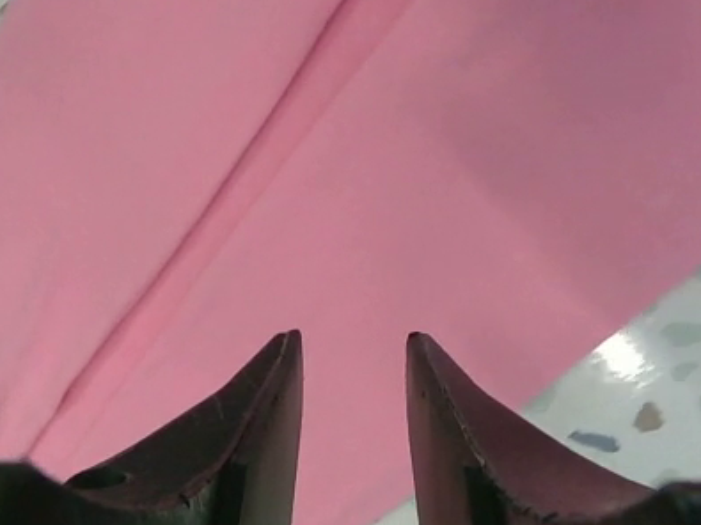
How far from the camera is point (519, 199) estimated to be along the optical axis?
0.217 meters

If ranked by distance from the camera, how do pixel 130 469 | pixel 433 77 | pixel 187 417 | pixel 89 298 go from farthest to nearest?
1. pixel 89 298
2. pixel 433 77
3. pixel 187 417
4. pixel 130 469

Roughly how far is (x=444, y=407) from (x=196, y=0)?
18.2 cm

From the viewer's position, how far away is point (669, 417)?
224 millimetres

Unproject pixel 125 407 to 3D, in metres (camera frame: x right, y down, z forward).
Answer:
(-0.101, 0.065, 0.312)

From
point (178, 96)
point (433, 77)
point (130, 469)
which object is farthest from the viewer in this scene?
point (178, 96)

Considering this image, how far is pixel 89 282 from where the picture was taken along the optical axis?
294 millimetres

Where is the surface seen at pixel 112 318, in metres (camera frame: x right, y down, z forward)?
(-0.101, 0.024, 0.297)

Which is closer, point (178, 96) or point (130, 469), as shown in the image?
point (130, 469)

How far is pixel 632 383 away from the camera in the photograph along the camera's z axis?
0.737 ft

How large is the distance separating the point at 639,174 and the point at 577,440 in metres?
0.095

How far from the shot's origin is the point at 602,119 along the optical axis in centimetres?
20.0

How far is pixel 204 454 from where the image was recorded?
0.083 metres

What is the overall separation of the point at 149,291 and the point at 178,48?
0.099 m

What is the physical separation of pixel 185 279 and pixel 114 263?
0.034 meters

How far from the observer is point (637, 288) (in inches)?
8.39

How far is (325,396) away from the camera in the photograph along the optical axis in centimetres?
27.0

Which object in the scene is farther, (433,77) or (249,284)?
(249,284)

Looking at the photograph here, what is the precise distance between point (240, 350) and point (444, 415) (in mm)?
189

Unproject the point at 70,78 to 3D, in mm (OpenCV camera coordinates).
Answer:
(-105, -69, 262)

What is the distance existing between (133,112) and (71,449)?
0.173 meters

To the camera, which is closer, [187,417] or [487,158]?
[187,417]

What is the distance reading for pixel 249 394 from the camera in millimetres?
106
